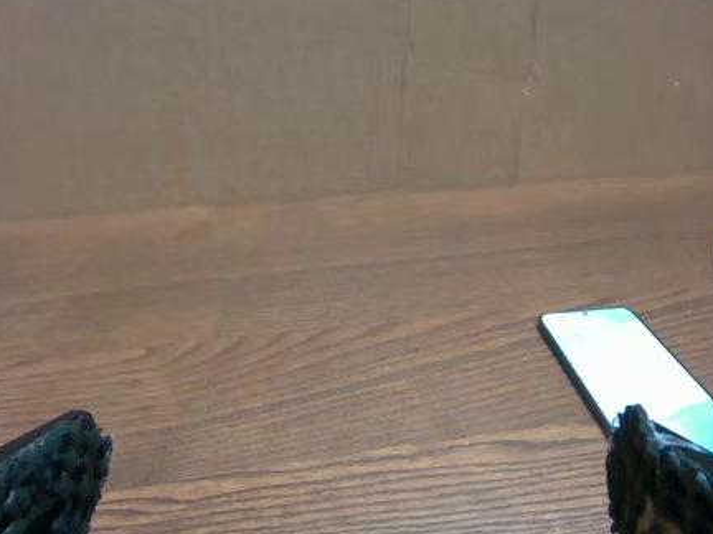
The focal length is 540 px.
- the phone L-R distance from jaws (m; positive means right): 0.17
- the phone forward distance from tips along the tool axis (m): 0.21
